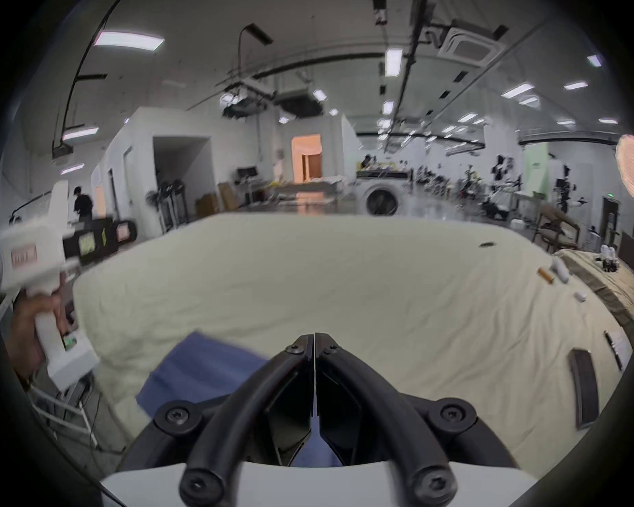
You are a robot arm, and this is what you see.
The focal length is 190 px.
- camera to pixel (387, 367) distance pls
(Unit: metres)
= 0.214
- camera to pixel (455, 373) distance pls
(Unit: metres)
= 0.180
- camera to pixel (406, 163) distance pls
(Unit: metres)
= 6.633
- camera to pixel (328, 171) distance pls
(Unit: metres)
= 6.702
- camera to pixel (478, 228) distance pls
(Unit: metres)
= 0.736
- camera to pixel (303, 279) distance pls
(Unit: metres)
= 0.436
